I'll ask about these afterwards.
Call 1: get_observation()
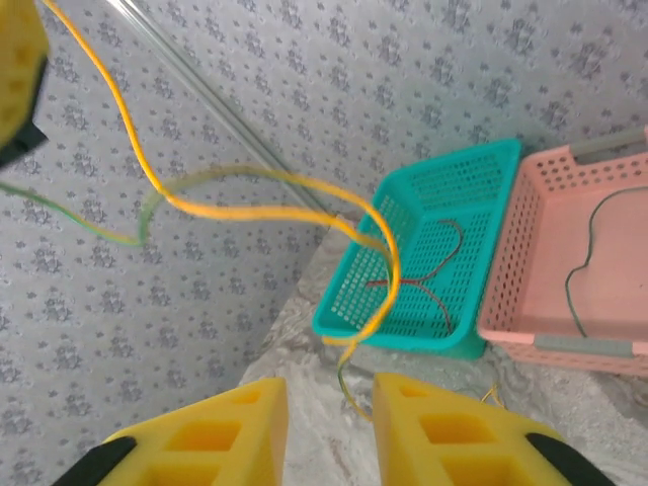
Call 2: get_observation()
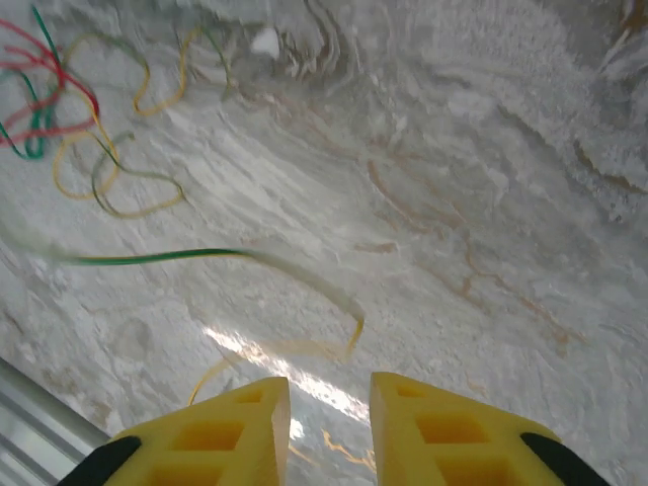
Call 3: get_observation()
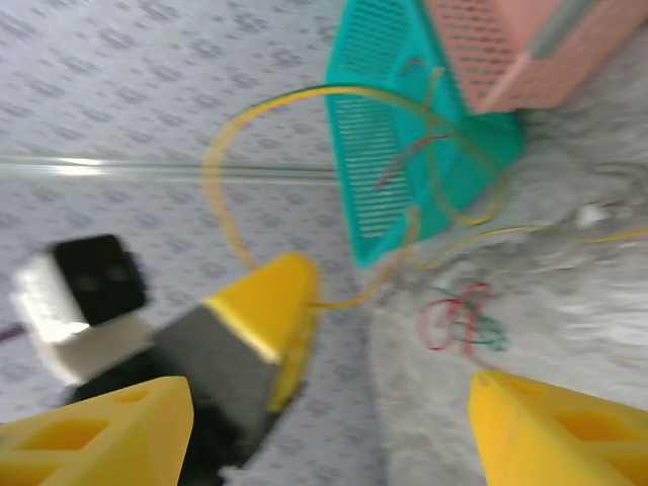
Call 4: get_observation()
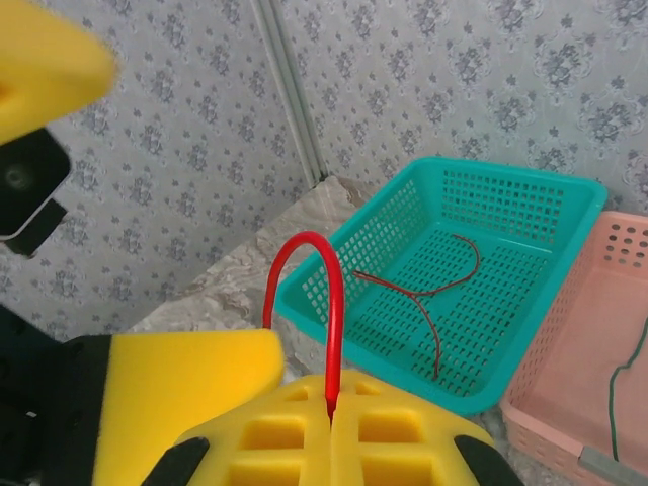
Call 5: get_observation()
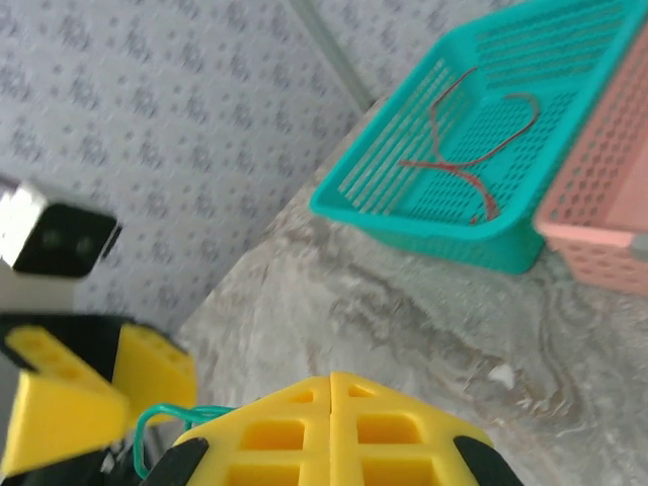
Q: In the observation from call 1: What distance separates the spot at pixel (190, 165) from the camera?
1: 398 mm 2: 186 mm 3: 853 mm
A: 3
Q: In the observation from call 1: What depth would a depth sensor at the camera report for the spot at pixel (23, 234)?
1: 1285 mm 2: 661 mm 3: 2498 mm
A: 2
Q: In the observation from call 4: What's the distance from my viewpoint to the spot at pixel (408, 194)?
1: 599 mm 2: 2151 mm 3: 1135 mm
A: 1
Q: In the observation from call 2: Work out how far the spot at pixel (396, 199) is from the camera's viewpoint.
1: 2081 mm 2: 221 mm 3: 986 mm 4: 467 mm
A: 2
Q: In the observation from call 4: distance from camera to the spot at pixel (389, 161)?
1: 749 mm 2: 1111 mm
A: 1
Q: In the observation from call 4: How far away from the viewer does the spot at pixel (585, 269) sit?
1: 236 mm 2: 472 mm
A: 2
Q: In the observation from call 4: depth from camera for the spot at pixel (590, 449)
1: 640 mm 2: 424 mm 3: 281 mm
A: 3
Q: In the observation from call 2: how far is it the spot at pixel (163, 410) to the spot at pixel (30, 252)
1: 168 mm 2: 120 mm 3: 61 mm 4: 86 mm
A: 1
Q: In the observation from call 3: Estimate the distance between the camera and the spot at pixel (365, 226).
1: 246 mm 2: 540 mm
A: 2
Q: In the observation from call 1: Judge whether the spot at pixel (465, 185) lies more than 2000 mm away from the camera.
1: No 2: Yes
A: 1
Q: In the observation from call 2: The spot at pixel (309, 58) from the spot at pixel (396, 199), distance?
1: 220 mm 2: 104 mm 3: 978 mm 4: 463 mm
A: 2
